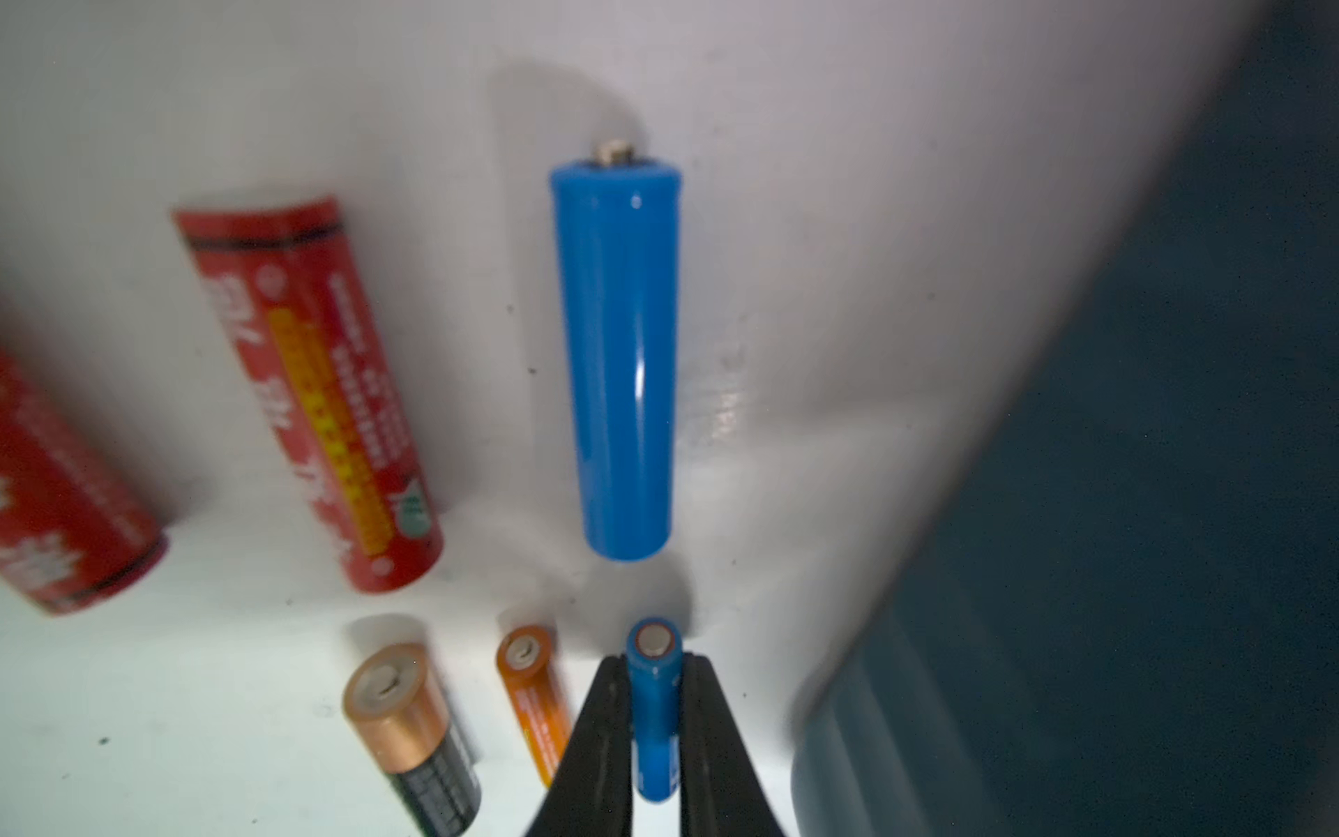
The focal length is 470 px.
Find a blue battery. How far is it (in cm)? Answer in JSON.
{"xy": [634, 373], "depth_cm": 5.4}
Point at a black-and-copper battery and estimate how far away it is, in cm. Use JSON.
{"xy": [397, 713], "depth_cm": 8.1}
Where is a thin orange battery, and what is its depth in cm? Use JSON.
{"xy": [527, 646], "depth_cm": 8.8}
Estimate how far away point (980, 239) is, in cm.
6.4
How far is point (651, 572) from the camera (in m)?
0.090
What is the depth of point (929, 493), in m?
0.090
